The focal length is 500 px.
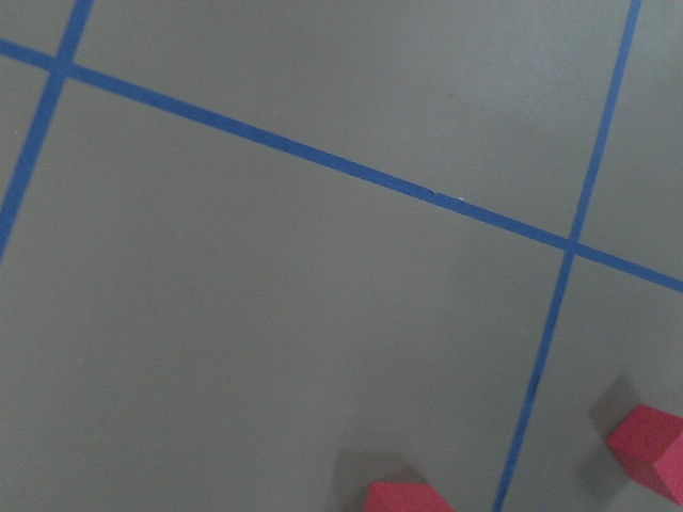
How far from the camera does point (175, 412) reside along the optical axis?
1.122ft

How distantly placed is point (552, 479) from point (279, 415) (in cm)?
24.6

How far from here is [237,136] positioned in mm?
341

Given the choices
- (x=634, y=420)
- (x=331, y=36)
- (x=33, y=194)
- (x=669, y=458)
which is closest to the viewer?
(x=33, y=194)

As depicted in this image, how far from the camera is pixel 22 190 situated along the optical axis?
308mm

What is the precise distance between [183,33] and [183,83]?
3.3 cm

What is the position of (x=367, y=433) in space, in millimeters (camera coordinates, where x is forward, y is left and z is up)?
(374, -20, -133)

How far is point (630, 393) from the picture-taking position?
0.446 m

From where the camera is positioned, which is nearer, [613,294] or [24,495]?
[24,495]

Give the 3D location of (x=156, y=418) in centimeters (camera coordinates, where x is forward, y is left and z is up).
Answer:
(33.8, 12.7, -11.0)

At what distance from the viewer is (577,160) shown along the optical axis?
16.63 inches

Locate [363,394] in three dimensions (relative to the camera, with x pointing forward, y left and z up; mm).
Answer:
(373, -16, -103)

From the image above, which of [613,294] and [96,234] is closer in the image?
[96,234]

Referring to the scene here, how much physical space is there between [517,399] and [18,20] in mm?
446

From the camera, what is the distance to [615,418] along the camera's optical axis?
44.1 centimetres

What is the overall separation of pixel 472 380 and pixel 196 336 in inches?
8.56

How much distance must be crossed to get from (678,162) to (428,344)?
295 millimetres

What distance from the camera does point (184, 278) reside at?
0.340 metres

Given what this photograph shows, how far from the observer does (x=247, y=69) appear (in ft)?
1.121

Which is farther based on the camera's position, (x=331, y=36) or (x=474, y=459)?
(x=474, y=459)

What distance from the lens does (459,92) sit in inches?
15.29

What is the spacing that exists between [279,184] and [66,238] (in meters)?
0.142

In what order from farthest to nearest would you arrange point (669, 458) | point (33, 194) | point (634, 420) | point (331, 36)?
point (634, 420)
point (669, 458)
point (331, 36)
point (33, 194)
